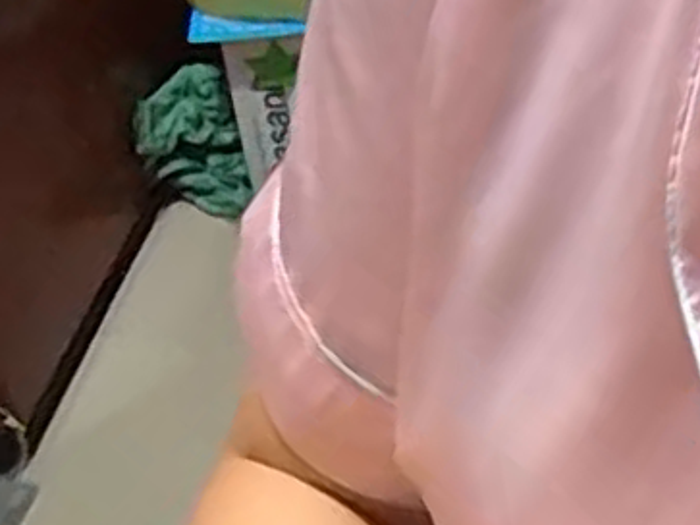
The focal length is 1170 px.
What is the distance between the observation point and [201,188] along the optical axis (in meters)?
2.07

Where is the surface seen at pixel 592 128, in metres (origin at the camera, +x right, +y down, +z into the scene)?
(0.045, -0.025, 0.214)

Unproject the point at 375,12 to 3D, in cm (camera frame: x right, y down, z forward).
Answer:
(0.6, -5.6, 26.0)

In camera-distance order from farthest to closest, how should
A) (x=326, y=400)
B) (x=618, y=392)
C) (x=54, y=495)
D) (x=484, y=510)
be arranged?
(x=54, y=495), (x=326, y=400), (x=484, y=510), (x=618, y=392)

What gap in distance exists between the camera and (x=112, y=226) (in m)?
2.07

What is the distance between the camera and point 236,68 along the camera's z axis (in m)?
1.87

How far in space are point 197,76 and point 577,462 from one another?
186.0 cm

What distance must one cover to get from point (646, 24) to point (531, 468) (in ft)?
0.28

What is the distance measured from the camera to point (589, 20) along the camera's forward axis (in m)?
0.21

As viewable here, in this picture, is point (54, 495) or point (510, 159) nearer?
point (510, 159)

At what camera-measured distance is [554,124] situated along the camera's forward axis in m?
0.22

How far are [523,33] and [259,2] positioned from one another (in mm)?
1629

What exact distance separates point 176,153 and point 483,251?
182.0cm

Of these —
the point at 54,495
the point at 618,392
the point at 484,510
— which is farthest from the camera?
the point at 54,495

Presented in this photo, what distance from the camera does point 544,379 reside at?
0.22m

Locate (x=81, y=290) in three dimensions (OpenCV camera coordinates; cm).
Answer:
(-45.2, 4.5, 203.2)

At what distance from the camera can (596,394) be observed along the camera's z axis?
0.21 m

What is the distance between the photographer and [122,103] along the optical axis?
1989 millimetres

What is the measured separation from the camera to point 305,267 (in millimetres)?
293

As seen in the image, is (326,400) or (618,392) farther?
(326,400)

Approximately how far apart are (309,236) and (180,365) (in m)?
1.65

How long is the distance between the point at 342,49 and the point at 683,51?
0.10 m
